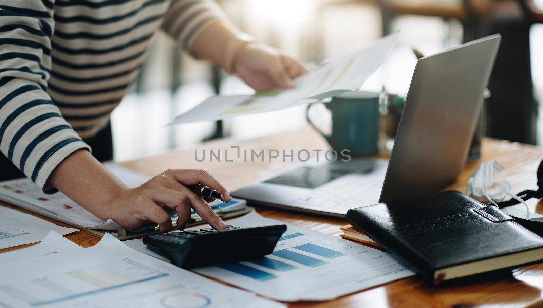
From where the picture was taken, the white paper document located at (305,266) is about 84 centimeters away.
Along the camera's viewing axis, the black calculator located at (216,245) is 82 centimeters out.
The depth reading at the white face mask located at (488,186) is 103 centimeters.
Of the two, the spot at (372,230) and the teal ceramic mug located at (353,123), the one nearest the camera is the spot at (372,230).
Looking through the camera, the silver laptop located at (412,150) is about 99 centimeters away.
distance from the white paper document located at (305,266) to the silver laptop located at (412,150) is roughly 24 centimeters
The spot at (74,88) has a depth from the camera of 127 centimeters.
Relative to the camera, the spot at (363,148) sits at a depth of 133 centimeters.
